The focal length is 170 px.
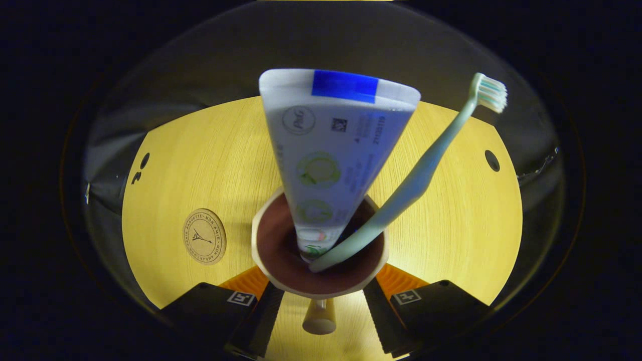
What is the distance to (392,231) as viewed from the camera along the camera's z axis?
16.2 centimetres

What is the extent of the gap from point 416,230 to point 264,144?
231mm

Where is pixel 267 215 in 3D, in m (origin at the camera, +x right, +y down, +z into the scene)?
(-0.032, 0.020, 0.088)

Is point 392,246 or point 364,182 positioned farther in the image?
point 392,246

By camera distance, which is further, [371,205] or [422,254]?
[422,254]

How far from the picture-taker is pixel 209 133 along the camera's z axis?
0.22 metres

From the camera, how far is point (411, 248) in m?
0.15

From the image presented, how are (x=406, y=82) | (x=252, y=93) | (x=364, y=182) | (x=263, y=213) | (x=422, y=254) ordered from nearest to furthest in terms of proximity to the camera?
(x=364, y=182) < (x=263, y=213) < (x=422, y=254) < (x=406, y=82) < (x=252, y=93)

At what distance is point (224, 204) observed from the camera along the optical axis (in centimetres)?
17.9

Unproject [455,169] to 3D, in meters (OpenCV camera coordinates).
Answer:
(0.204, -0.027, 0.184)

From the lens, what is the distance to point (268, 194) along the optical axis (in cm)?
18.2

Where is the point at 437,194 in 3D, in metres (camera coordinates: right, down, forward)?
(0.152, 0.015, 0.173)

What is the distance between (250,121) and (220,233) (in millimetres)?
194

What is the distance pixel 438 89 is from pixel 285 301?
0.44 m

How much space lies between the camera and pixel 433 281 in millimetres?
135

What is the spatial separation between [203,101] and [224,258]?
1.098ft

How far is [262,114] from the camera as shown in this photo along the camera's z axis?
22.5cm

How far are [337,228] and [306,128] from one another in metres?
0.06

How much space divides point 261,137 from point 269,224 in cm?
16.6

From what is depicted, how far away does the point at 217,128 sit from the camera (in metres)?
0.22

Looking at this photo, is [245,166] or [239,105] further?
[239,105]

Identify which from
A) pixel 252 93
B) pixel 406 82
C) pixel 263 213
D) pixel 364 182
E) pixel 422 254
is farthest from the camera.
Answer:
pixel 252 93

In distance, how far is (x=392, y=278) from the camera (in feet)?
0.28
